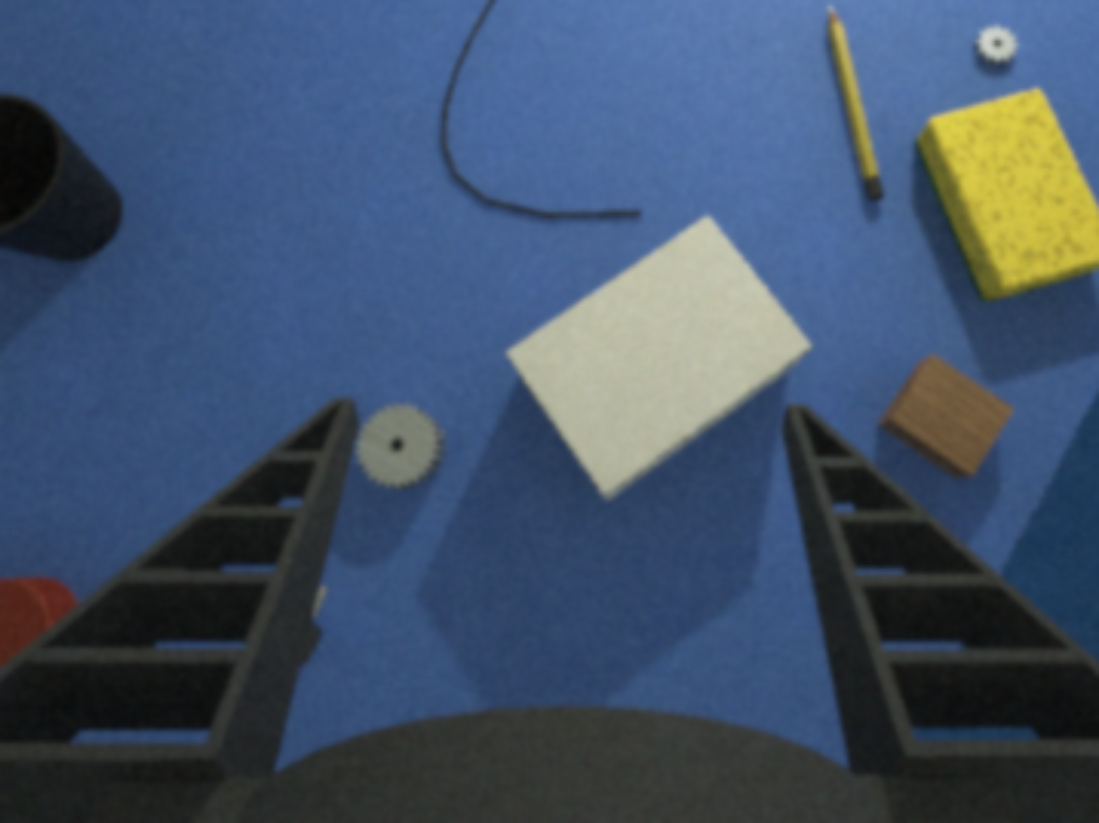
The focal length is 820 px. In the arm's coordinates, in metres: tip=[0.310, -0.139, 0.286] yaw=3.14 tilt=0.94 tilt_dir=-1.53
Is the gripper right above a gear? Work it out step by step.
Gear: pixel (391, 443)
Where the gripper would land if lowered straight down: (605, 491)
Error right in the image ≈ -0.119 m
Error up in the image ≈ 0.027 m
Image right, in the arm's axes = (cos(yaw), sin(yaw)) = (cos(3.14), sin(3.14)) = (-1.000, 0.002)
Image up, in the arm's axes = (-sin(yaw), cos(yaw)) = (-0.002, -1.000)
Move = error right × image right + error up × image up = -0.119 × (-1.000, 0.002) + 0.027 × (-0.002, -1.000) = (0.119, -0.027) m
Goal = tip + move = (0.310, -0.139) + (0.119, -0.027) = (0.429, -0.166) m
Length of the move = √(0.119² + (-0.027)²) = 0.122 m
Lined up (within 0.02 m)? 0.122 ≥ 0.02, so no
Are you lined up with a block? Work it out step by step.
Block: pixel (947, 416)
Where the gripper would land if lowered straight down: (605, 491)
Error right in the image ≈ 0.186 m
Error up in the image ≈ 0.043 m
Image right, in the arm's axes = (cos(yaw), sin(yaw)) = (cos(3.14), sin(3.14)) = (-1.000, 0.002)
Image up, in the arm's axes = (-sin(yaw), cos(yaw)) = (-0.002, -1.000)
Move = error right × image right + error up × image up = 0.186 × (-1.000, 0.002) + 0.043 × (-0.002, -1.000) = (-0.186, -0.043) m
Goal = tip + move = (0.310, -0.139) + (-0.186, -0.043) = (0.124, -0.182) m
Length of the move = √((-0.186)² + (-0.043)²) = 0.191 m
Lined up (within 0.02 m)? 0.191 ≥ 0.02, so no
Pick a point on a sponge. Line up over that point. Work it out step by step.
Sponge: pixel (1014, 198)
Where the gripper would land if lowered straight down: (605, 491)
Error right in the image ≈ 0.235 m
Error up in the image ≈ 0.168 m
Image right, in the arm's axes = (cos(yaw), sin(yaw)) = (cos(3.14), sin(3.14)) = (-1.000, 0.002)
Image up, in the arm's axes = (-sin(yaw), cos(yaw)) = (-0.002, -1.000)
Move = error right × image right + error up × image up = 0.235 × (-1.000, 0.002) + 0.168 × (-0.002, -1.000) = (-0.235, -0.168) m
Goal = tip + move = (0.310, -0.139) + (-0.235, -0.168) = (0.075, -0.307) m
Length of the move = √((-0.235)² + (-0.168)²) = 0.289 m
Lined up before the move (within 0.02 m)? 0.289 ≥ 0.02, so no
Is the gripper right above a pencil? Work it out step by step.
Pencil: pixel (854, 109)
Where the gripper would land if lowered straight down: (605, 491)
Error right in the image ≈ 0.154 m
Error up in the image ≈ 0.237 m
Image right, in the arm's axes = (cos(yaw), sin(yaw)) = (cos(3.14), sin(3.14)) = (-1.000, 0.002)
Image up, in the arm's axes = (-sin(yaw), cos(yaw)) = (-0.002, -1.000)
Move = error right × image right + error up × image up = 0.154 × (-1.000, 0.002) + 0.237 × (-0.002, -1.000) = (-0.154, -0.237) m
Goal = tip + move = (0.310, -0.139) + (-0.154, -0.237) = (0.156, -0.376) m
Length of the move = √((-0.154)² + (-0.237)²) = 0.283 m
Lined up (within 0.02 m)? 0.283 ≥ 0.02, so no
